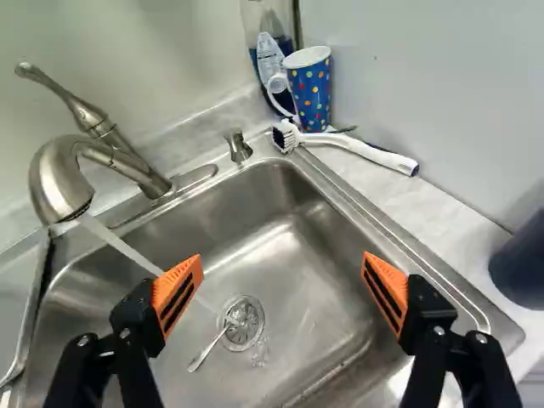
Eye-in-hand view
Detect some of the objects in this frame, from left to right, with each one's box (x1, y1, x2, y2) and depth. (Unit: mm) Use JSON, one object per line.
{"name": "metal faucet", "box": [15, 62, 172, 199], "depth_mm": 306}
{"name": "stainless steel sink", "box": [16, 136, 524, 408], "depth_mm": 551}
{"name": "metal faucet", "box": [29, 135, 171, 225], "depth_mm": 182}
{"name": "metal spoon", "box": [187, 324, 234, 372], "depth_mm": 429}
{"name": "metal sink drain", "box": [218, 295, 265, 352], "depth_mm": 444}
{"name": "metal faucet", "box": [224, 129, 253, 165], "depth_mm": 455}
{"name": "dish soap bottle", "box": [240, 0, 295, 115], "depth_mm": 383}
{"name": "blue polka dot mug", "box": [266, 46, 332, 133], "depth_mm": 357}
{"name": "white dish brush", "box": [272, 119, 419, 177], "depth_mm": 406}

